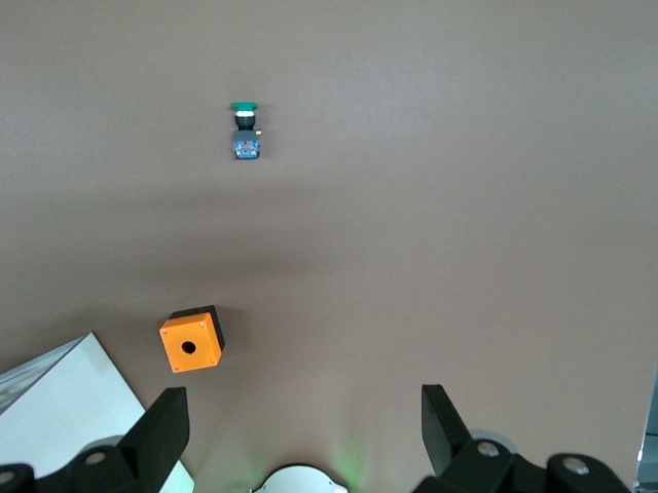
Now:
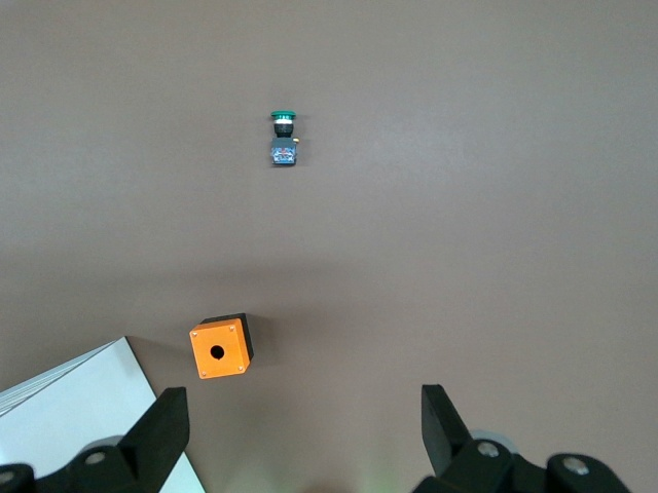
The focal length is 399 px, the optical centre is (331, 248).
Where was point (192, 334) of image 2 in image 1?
[162, 331]
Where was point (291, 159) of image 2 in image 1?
[254, 153]
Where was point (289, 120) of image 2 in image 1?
[250, 112]
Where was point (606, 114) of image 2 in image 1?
[568, 106]
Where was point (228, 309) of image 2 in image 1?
[197, 302]
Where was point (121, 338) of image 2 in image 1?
[89, 334]
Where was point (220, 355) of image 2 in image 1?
[192, 350]
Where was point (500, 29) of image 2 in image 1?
[469, 14]
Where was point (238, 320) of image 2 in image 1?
[207, 316]
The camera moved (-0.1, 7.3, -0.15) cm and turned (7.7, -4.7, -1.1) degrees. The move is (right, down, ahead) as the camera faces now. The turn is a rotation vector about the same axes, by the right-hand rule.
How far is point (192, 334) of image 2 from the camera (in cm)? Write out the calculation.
Match in image 1: (162, 331)
Lens distortion: small
Corrected for the turn = (162, 331) rotated by (-7.7, 4.7, 1.1) degrees = (192, 382)
Disparity in y = 382 - 334 = 48 px
Pixels from centre = 382 - 248 = 134 px
Depth = (focal length · move down - pixels from centre · move ahead) / disparity = (399 · 7.3 - 134 · (-0.15)) / 48 = (2912.7 - (-20.1)) / 48 = 2932.8 / 48 = 61.1 cm
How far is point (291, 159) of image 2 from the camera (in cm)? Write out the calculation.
Match in image 1: (254, 153)
Lens distortion: small
Corrected for the turn = (254, 153) rotated by (-7.7, 4.7, 1.1) degrees = (290, 208)
Disparity in y = 208 - 159 = 49 px
Pixels from centre = 208 - 248 = -40 px
Depth = (focal length · move down - pixels from centre · move ahead) / disparity = (399 · 7.3 - (-40) · (-0.15)) / 49 = (2912.7 - 6) / 49 = 2906.7 / 49 = 59.3 cm
